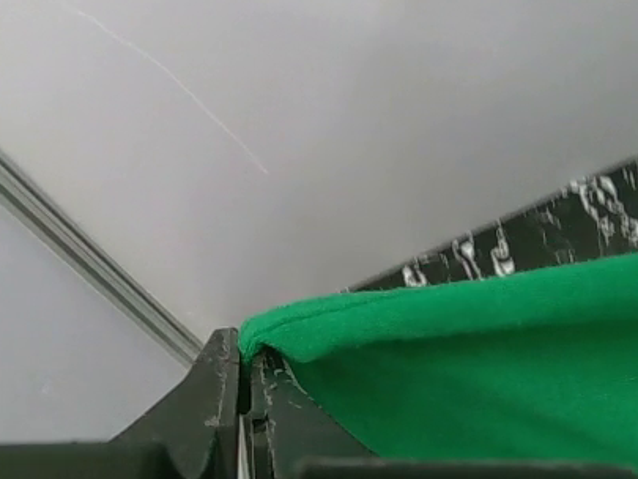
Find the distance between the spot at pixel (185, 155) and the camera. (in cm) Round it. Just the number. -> 66
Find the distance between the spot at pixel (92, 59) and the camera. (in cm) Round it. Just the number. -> 57
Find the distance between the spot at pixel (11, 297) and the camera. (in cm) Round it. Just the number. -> 57
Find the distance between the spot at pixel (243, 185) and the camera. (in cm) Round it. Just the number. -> 70
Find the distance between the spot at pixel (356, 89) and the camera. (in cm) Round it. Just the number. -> 65
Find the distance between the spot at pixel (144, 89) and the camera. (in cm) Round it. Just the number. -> 60
